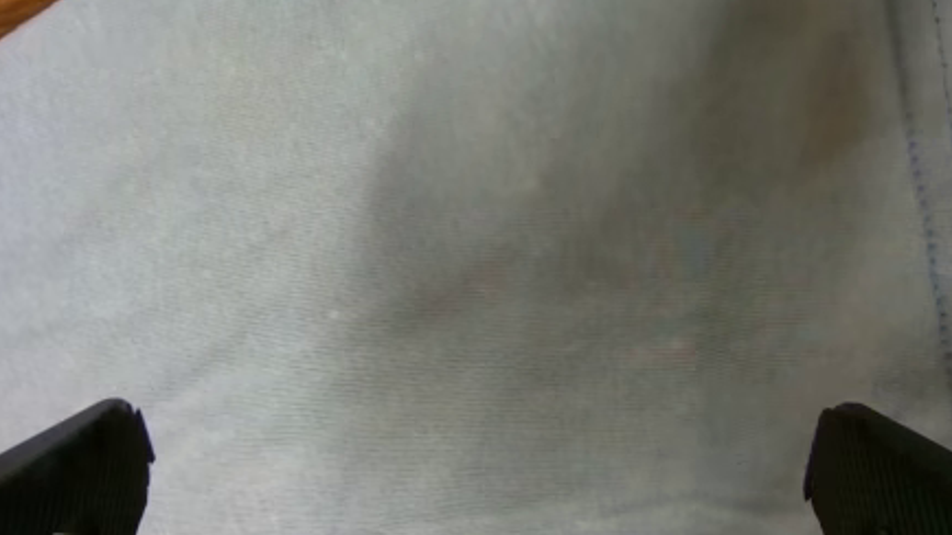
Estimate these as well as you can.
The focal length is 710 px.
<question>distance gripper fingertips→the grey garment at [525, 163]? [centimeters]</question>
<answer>6.4 centimeters</answer>
